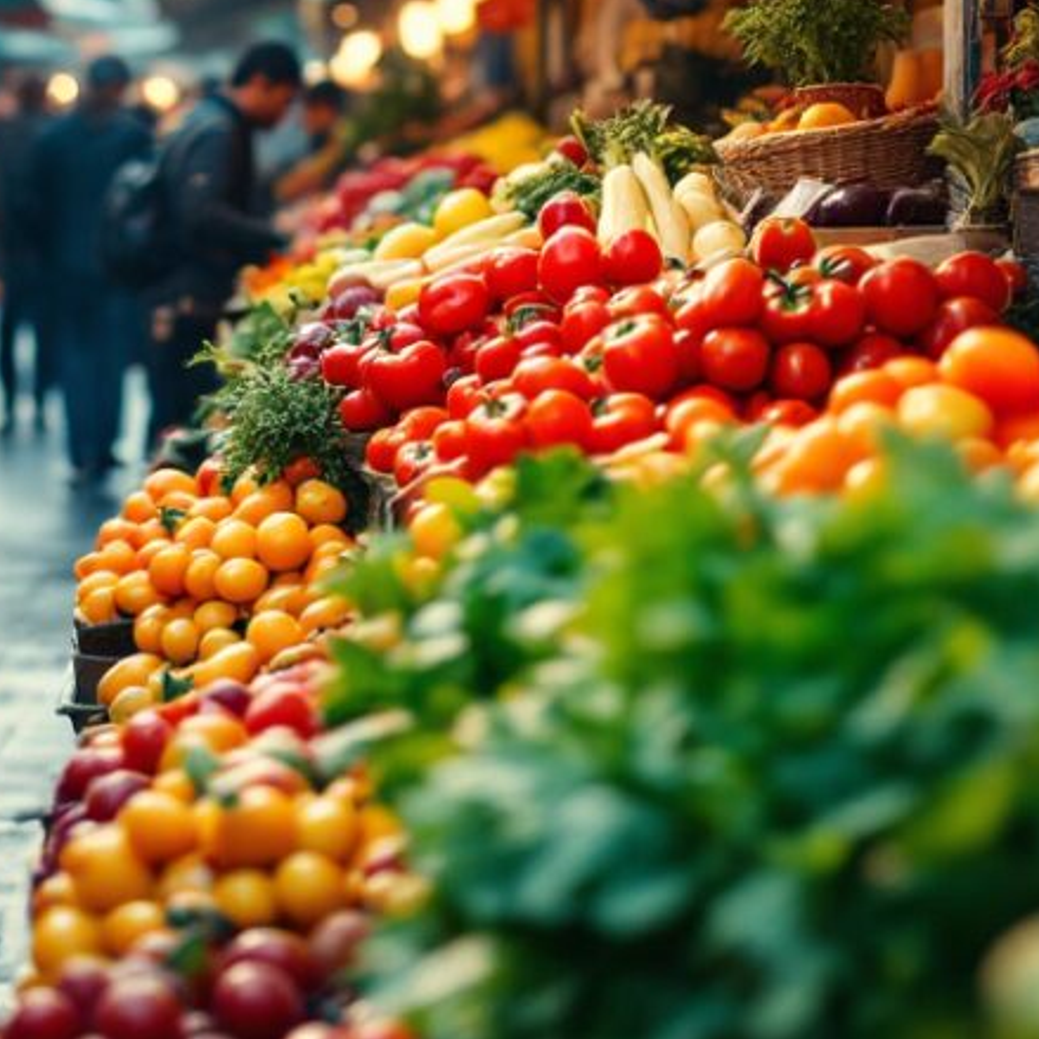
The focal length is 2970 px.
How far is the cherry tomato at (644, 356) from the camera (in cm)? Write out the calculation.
Endpoints: (650, 313), (651, 399)
Real size: about 15.2 cm
Apparent size = sqrt((651 - 650)^2 + (399 - 313)^2) = 86 px
Depth = focal length * real size / apparent size = 2970 * 15.2 / 86 = 524.9 cm
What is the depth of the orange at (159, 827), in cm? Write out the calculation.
Endpoints: (118, 822), (199, 822)
Real size: about 9.9 cm
Apparent size = 199 - 118 = 81 px
Depth = focal length * real size / apparent size = 2970 * 9.9 / 81 = 363.0 cm
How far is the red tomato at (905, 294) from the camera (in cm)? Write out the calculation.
Endpoints: (860, 294), (942, 294)
Real size: about 14.4 cm
Apparent size = 942 - 860 = 82 px
Depth = focal length * real size / apparent size = 2970 * 14.4 / 82 = 521.6 cm
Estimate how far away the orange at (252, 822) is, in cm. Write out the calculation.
Endpoints: (210, 834), (298, 834)
Real size: about 10.2 cm
Apparent size = 298 - 210 = 88 px
Depth = focal length * real size / apparent size = 2970 * 10.2 / 88 = 344.2 cm
